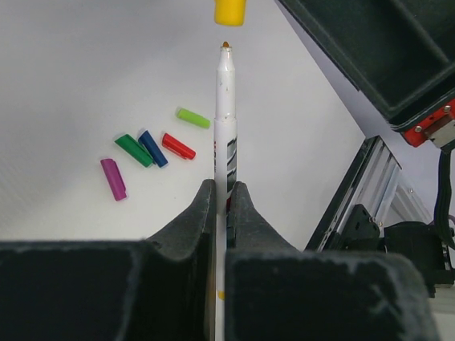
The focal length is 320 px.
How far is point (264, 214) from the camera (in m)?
0.411
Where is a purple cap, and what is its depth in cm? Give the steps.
Position in the image: (110, 168)
Endpoints: (107, 159), (122, 199)
Apparent size = √((122 − 107)² + (199 − 159)²) = 43 px
Real size ≈ 4.1 cm
Distance from the camera = focal length × real size ÷ apparent size = 320 × 4.1 ÷ 43 = 30.5 cm
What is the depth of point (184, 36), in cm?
41.6
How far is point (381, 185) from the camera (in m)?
0.601
